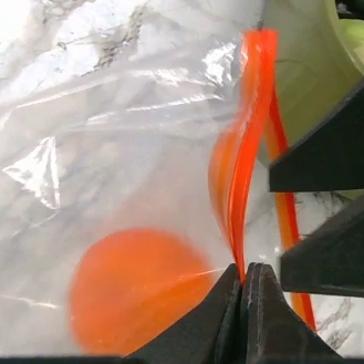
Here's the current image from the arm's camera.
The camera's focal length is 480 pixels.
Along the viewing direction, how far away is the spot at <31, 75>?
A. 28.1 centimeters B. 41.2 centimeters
B.
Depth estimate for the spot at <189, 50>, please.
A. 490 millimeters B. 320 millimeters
A.
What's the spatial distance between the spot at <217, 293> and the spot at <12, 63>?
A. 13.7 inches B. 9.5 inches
A.
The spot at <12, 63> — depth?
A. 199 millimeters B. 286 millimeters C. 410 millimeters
C.
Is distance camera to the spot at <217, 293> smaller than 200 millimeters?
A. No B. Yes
B.
